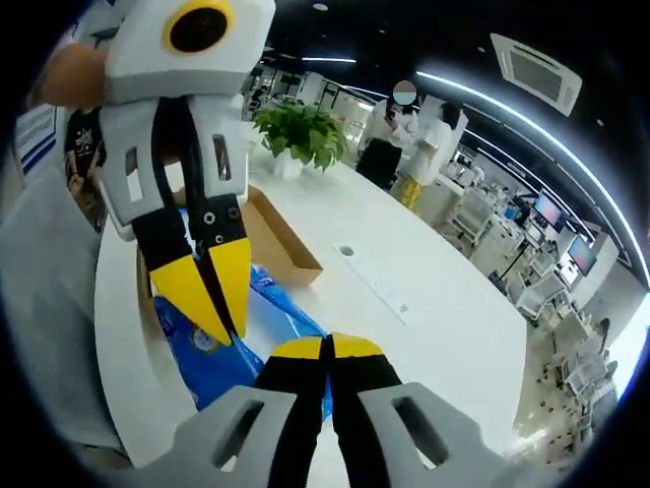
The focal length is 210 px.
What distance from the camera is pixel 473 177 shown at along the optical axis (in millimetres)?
4346

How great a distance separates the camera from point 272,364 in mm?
73

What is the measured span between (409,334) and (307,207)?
48.2cm

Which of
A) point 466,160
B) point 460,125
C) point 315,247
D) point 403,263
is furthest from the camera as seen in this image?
point 466,160

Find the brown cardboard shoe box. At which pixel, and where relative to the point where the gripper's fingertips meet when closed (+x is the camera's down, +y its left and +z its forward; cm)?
(280, 239), offset (-5.8, 11.2, 34.7)

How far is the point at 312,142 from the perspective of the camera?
67.3 cm

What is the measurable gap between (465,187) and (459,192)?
2190 mm

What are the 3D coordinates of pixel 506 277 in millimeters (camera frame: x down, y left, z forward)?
(559, -2761, 2376)

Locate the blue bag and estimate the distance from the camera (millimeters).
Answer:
(215, 369), 86 millimeters

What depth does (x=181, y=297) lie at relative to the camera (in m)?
0.074

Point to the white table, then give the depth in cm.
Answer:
(437, 295), 53.8 cm

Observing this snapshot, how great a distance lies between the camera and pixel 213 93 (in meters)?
0.079

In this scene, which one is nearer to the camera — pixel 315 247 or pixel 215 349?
pixel 215 349

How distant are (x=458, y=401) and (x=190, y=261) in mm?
499

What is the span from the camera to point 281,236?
1.555ft

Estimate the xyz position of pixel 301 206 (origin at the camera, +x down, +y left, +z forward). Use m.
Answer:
(-0.108, 0.079, 0.677)

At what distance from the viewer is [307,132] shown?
2.214 feet

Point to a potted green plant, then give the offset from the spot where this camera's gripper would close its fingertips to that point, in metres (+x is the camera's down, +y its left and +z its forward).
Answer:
[300, 132], offset (-0.429, 0.100, 0.545)

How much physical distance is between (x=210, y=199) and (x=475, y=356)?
0.614 meters

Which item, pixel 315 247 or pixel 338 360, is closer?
pixel 338 360

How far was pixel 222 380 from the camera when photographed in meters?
0.085
